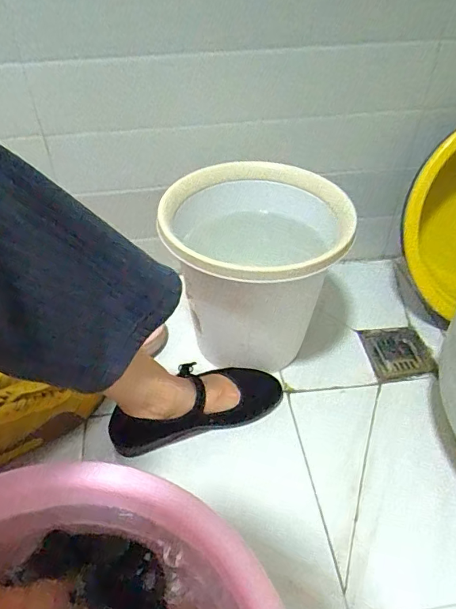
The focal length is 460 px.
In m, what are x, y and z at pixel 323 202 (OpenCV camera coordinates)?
(0.137, -0.146, 0.661)

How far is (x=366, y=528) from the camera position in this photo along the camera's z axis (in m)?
0.56

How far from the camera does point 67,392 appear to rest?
2.081 feet

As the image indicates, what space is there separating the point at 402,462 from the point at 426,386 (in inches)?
5.59

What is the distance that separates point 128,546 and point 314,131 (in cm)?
62.1

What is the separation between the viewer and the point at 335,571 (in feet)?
1.72

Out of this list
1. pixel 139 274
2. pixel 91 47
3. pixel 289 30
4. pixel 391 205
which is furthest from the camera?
pixel 391 205

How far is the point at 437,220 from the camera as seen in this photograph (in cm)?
84.1

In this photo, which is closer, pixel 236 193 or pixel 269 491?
pixel 269 491

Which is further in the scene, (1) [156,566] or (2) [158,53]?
(2) [158,53]

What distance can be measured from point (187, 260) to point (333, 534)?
1.214 ft

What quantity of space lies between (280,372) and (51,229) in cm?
44.8

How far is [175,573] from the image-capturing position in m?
0.42

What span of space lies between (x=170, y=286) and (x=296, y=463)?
0.33 meters

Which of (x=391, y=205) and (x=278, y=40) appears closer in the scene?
(x=278, y=40)

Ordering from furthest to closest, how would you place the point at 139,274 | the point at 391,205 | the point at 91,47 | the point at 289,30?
the point at 391,205 → the point at 289,30 → the point at 91,47 → the point at 139,274

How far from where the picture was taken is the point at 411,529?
1.833ft

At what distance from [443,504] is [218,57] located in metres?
0.64

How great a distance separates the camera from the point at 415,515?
56.9 cm

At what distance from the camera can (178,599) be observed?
0.41m

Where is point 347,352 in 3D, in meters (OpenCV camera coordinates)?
(0.198, 0.079, 0.761)

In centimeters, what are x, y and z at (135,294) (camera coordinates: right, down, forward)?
(-8.4, -0.9, 41.7)

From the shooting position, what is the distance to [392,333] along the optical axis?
79.4 centimetres
